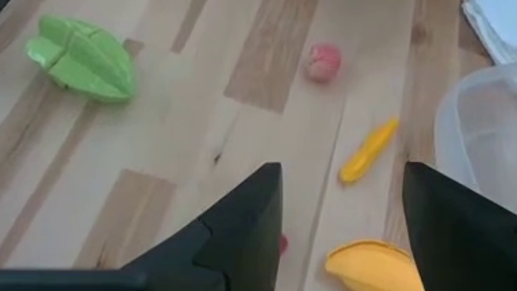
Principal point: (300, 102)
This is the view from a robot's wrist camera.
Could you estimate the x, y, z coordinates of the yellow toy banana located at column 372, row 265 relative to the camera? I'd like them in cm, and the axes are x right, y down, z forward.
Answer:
4.2, 9.3, 25.8
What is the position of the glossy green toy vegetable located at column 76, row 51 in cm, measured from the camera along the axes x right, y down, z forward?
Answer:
-14.6, -3.5, 28.8
